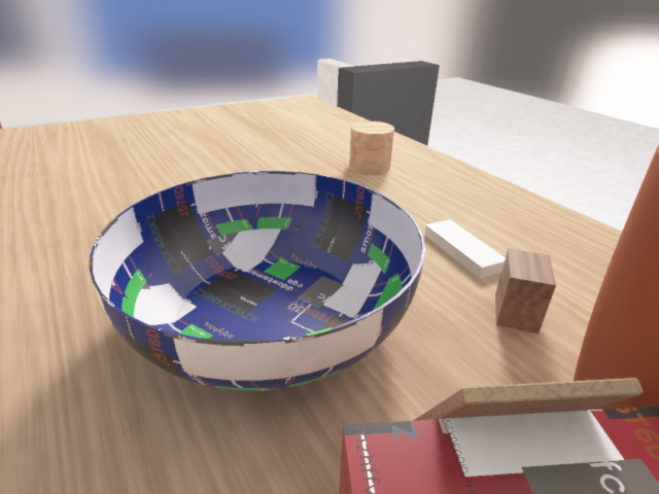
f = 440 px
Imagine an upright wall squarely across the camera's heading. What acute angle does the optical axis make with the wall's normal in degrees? roughly 32 degrees
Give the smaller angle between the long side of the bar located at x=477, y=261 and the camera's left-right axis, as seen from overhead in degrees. roughly 65 degrees
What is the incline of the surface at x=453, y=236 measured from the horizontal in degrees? roughly 0 degrees
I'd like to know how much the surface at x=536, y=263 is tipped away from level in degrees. roughly 0 degrees
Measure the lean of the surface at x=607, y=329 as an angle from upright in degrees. roughly 3 degrees
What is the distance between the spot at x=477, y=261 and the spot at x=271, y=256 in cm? roughly 14.8 cm
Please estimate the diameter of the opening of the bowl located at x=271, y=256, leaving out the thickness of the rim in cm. roughly 17.0 cm
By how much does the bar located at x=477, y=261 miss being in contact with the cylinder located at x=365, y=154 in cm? roughly 12.8 cm
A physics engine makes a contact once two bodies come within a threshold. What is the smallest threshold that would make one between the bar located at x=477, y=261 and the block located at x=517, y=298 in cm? roughly 1.9 cm
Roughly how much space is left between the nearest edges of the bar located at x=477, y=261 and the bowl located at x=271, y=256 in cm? roughly 7.4 cm
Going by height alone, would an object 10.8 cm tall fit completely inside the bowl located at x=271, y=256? no
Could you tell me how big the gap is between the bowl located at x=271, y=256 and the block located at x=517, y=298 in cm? roughly 5.6 cm
